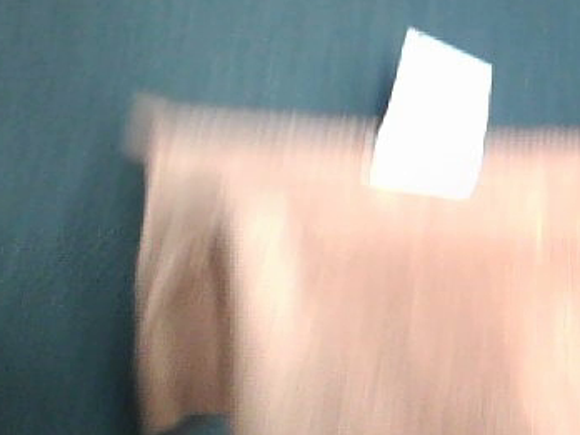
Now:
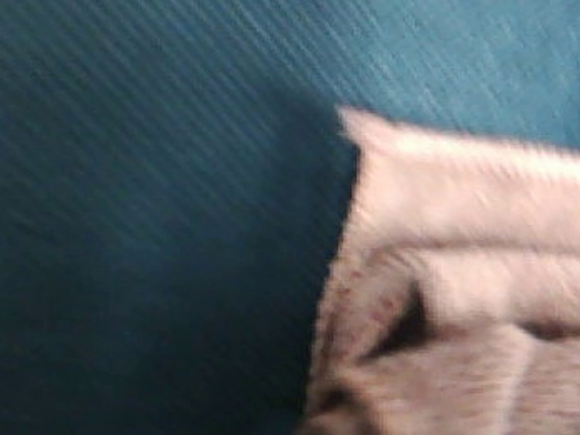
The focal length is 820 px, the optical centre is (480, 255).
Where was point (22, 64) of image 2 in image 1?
out of view
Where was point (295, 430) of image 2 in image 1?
on the gripper
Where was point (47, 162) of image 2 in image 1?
out of view
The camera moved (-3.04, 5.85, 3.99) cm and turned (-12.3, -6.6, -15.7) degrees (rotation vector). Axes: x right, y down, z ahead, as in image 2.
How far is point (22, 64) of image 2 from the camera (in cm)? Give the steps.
In image 1: out of view, so can't triangulate
Estimated depth ~ 10.2 cm
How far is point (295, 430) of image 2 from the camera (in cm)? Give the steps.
In image 1: it moves with the camera, so can't triangulate
Estimated depth ~ 10.8 cm
